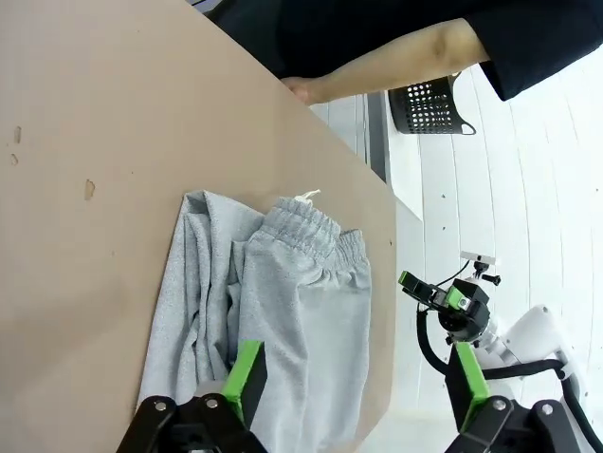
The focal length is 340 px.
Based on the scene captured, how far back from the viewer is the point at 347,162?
0.569 metres

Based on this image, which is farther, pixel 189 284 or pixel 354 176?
pixel 354 176

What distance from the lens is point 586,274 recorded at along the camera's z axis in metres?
1.345

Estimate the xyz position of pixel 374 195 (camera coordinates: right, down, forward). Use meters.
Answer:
(0.149, -0.065, 0.695)

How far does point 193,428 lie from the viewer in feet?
0.261

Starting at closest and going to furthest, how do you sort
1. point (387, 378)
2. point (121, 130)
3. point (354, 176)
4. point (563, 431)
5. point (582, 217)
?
point (563, 431) < point (121, 130) < point (354, 176) < point (387, 378) < point (582, 217)

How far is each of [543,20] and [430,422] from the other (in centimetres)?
192.4

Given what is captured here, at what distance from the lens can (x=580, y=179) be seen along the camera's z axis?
1.392 m

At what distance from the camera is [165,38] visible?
9.05 inches

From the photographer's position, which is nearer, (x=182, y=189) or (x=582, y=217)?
(x=182, y=189)

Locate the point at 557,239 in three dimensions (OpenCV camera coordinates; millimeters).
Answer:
(1338, 65, 1437)

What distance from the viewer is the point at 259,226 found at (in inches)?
12.52

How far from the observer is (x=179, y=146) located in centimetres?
24.7

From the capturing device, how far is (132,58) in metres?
0.204

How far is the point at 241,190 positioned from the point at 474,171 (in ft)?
5.499

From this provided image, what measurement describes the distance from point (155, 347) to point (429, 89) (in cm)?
97.1

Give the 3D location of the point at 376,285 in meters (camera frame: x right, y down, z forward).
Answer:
(0.155, 0.120, 0.686)

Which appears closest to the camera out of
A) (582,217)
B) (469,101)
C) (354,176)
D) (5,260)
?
(5,260)

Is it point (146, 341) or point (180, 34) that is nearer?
point (146, 341)

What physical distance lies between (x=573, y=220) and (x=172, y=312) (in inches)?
75.77

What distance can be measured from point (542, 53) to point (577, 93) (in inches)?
68.66

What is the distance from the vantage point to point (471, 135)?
1.670 metres

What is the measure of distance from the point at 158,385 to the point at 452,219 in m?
1.725
